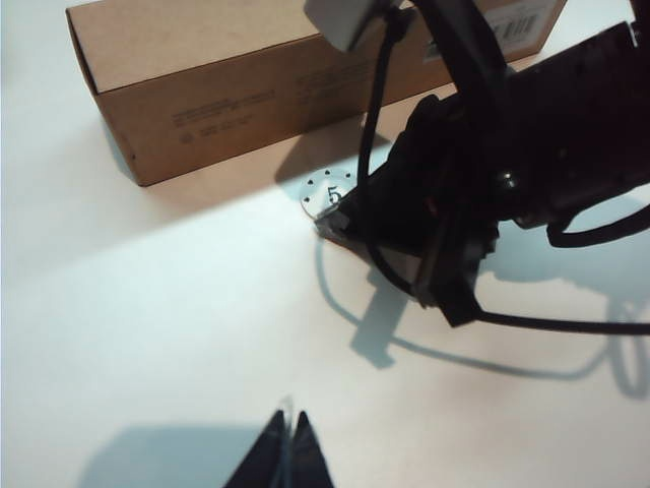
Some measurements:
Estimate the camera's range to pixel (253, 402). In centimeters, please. 20.8
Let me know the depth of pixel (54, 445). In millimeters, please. 194
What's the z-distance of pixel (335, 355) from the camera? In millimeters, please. 220
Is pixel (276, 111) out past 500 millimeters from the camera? No.
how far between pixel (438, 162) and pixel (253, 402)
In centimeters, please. 13.2
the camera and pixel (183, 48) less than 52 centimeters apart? Yes.
